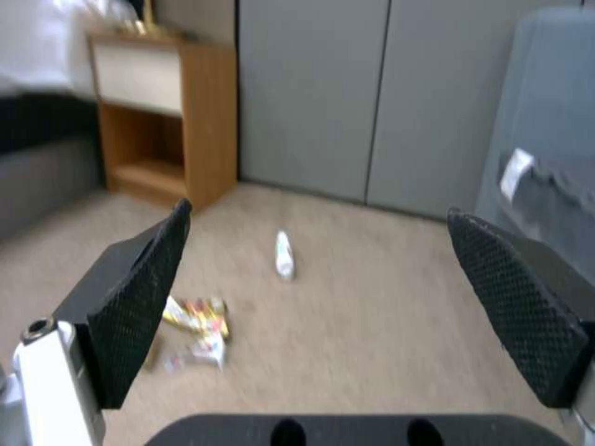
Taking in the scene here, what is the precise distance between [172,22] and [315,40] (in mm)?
548

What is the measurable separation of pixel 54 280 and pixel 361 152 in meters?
0.96

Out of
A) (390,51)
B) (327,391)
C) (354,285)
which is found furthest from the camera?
(390,51)

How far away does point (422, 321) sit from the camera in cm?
69.6

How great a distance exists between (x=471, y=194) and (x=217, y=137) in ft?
3.04

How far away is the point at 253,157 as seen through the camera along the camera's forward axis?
123.9 cm

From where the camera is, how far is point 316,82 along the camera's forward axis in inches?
43.00

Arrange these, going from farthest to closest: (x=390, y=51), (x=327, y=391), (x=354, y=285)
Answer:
(x=390, y=51)
(x=354, y=285)
(x=327, y=391)

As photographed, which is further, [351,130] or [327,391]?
[351,130]

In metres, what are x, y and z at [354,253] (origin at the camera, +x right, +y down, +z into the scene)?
(0.173, 0.069, 0.918)

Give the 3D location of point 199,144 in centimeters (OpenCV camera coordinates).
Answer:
(-31.9, -19.0, 97.3)

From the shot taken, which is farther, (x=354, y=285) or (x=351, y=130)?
(x=351, y=130)

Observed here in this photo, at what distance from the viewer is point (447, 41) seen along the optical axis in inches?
37.91

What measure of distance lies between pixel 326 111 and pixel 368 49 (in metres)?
0.21

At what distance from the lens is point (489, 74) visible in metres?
0.96

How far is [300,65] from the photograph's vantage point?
108.7cm

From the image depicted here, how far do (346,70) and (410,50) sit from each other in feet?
0.71

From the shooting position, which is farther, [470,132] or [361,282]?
[470,132]

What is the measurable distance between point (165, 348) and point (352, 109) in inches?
33.24

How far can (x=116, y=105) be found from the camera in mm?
1049

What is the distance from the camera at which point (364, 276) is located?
82.3cm

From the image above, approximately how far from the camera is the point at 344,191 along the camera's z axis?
1.19 meters

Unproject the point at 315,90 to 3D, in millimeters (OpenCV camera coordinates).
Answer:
(66, -365, 1102)
